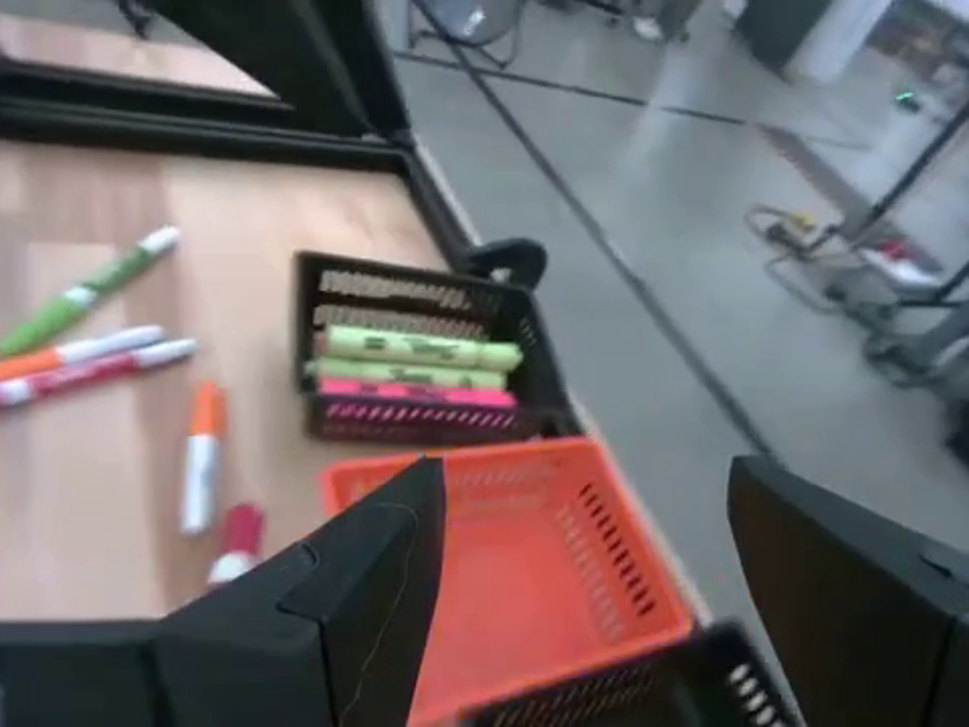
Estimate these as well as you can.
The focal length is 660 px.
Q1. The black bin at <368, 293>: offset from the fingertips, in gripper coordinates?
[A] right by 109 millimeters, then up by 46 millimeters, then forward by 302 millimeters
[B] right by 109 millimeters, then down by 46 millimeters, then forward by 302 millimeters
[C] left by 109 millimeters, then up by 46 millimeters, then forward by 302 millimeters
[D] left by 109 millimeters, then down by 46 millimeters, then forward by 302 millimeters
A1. D

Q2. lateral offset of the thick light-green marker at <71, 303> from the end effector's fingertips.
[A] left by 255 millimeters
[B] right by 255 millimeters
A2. A

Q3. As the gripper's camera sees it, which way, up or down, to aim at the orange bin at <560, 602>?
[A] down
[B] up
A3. A

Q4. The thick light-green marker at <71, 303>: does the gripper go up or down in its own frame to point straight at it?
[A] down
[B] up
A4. A

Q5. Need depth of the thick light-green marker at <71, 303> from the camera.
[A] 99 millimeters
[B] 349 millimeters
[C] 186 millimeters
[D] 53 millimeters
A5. B

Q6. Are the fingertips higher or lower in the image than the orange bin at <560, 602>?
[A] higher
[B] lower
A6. A

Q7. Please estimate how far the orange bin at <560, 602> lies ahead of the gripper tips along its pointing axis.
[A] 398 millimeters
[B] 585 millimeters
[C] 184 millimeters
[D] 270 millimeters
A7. C

